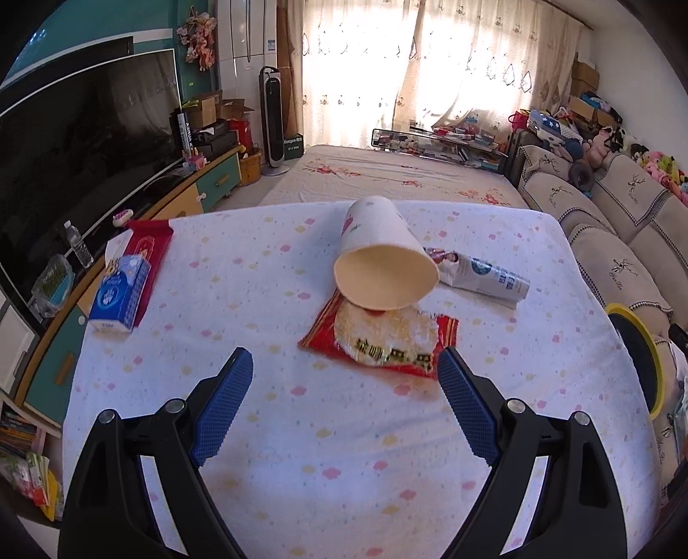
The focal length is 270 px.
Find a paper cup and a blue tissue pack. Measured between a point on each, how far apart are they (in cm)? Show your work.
Paper cup: at (382, 262), depth ≈ 18.5 cm
Blue tissue pack: at (121, 294), depth ≈ 17.9 cm
Offset across the image ≈ 23.2 cm
Depth offset = 18.5 − 17.9 = 0.6 cm
Straight-line distance = √(offset across the image² + depth offset²) = √(23.2² + 0.6²) = 23.2 cm
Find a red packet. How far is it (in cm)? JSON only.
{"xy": [148, 247], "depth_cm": 23.6}
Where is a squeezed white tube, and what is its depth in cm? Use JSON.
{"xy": [481, 277], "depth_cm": 21.2}
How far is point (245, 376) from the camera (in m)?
0.103
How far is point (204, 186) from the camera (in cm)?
141.5
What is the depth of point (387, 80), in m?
1.933
